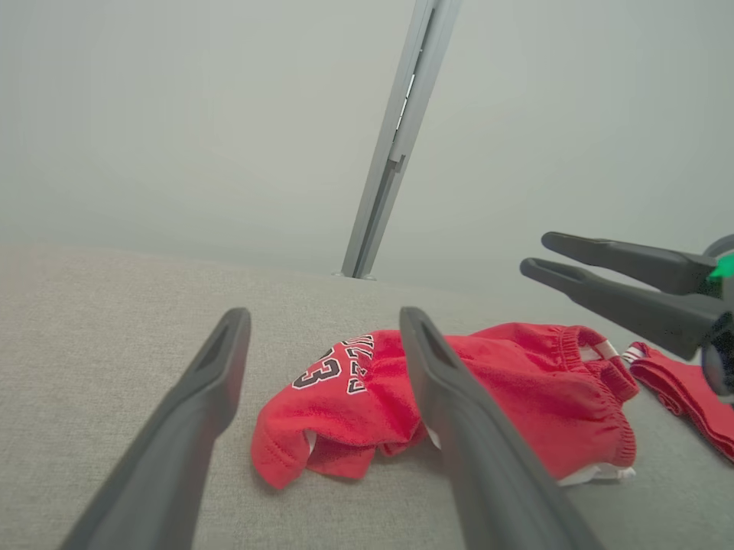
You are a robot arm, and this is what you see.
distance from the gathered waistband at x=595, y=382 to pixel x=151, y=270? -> 0.404 m
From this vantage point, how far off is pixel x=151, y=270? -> 0.378 m
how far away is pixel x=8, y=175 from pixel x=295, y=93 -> 0.504 m
